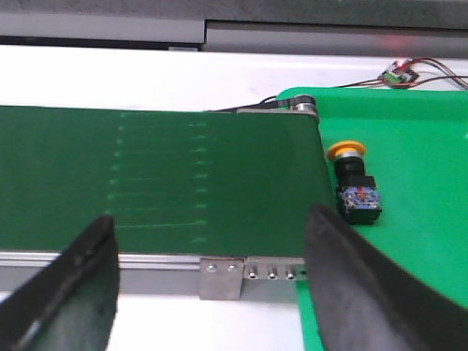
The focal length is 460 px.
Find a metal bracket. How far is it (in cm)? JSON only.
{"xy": [221, 274], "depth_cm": 35.4}
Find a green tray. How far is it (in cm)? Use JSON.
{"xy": [437, 155], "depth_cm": 49.9}
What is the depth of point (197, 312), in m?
0.38
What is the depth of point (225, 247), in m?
0.34
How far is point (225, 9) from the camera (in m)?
0.55
